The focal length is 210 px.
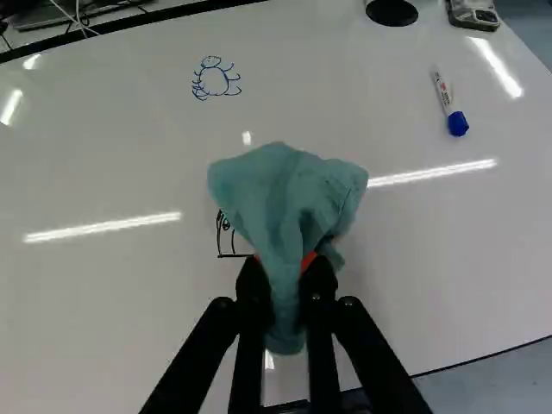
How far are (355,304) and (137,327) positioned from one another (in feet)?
0.69

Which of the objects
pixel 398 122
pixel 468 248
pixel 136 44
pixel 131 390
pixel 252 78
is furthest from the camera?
pixel 136 44

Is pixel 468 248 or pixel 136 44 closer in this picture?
pixel 468 248

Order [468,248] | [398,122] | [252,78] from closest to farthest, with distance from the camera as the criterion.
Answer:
[468,248], [398,122], [252,78]

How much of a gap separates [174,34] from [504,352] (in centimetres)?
62.1

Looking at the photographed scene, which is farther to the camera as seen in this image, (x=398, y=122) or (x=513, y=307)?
(x=398, y=122)

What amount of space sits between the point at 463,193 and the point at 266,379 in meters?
0.28

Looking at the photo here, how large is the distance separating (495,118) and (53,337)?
57.8 centimetres

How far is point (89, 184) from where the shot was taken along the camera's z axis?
0.852 feet

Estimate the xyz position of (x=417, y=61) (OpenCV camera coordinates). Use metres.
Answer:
(0.203, -0.235, 0.306)

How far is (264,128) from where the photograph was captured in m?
0.28

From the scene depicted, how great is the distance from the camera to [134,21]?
383 mm

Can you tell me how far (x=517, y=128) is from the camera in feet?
0.84

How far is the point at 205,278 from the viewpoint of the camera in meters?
0.21

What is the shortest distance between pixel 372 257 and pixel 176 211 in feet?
0.74

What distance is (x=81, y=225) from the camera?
0.24 m

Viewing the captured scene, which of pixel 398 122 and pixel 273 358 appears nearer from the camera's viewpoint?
pixel 273 358

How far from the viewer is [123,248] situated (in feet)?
0.75

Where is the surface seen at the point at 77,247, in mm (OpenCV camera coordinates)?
(-237, 36, 231)

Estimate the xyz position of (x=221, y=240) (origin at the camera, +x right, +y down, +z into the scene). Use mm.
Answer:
(-69, 26, 227)

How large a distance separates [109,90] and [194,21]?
19.8 centimetres

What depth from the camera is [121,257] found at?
0.739 ft

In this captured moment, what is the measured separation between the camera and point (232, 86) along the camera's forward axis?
307 millimetres
